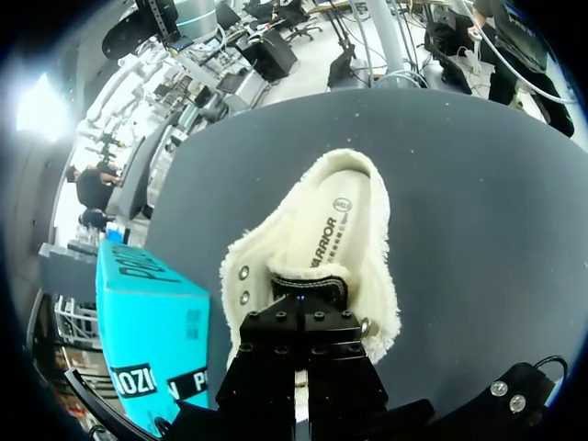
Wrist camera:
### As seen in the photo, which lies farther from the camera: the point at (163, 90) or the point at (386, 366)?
point at (163, 90)

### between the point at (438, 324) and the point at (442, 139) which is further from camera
point at (442, 139)

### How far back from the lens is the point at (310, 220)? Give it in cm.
16.2

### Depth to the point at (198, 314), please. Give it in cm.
22.4

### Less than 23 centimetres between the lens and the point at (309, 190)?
Yes.

